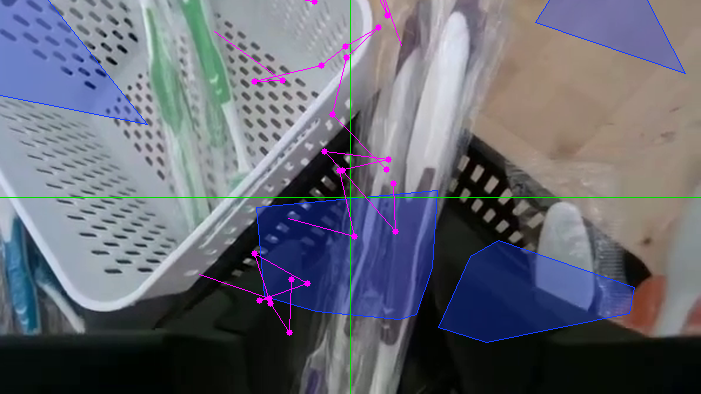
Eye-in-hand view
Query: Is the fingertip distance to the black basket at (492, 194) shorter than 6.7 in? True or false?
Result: True
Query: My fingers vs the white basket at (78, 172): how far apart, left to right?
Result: 5.5 in left
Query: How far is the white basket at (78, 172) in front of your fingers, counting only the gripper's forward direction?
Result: 3.6 in
